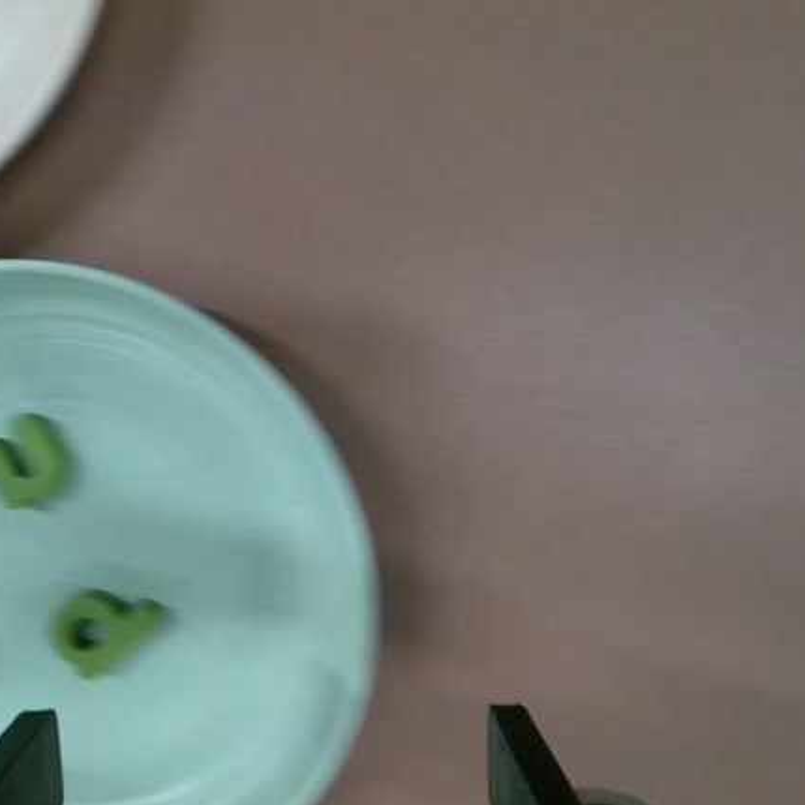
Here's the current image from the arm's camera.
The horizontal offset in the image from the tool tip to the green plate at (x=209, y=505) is 23 mm to the left.
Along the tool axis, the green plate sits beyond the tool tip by 62 mm.
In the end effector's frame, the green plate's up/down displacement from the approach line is 37 mm up.
